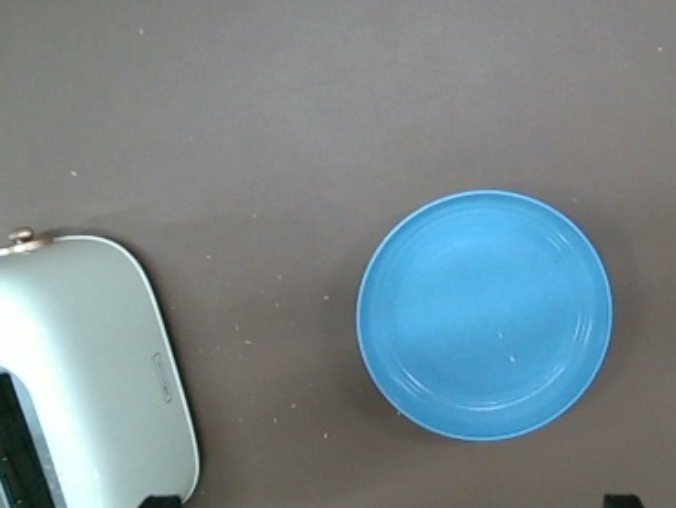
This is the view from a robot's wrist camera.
How far does the camera sit from the point at [528, 377]?
A. 56 centimetres B. 39 centimetres C. 79 centimetres
A

Next, the distance between the point at [528, 377] and the point at [232, 48].
A. 34 centimetres B. 70 centimetres C. 17 centimetres
A

Find the distance between the point at [291, 74] and the point at [238, 185].
A. 16 centimetres B. 10 centimetres C. 41 centimetres D. 25 centimetres
B

I'd like to know the distance between the point at [26, 169] and the point at [280, 260].
A. 11 centimetres B. 6 centimetres C. 37 centimetres D. 20 centimetres
D

What is the depth value of the point at [232, 48]?
A. 14 centimetres B. 110 centimetres C. 27 centimetres D. 55 centimetres
D

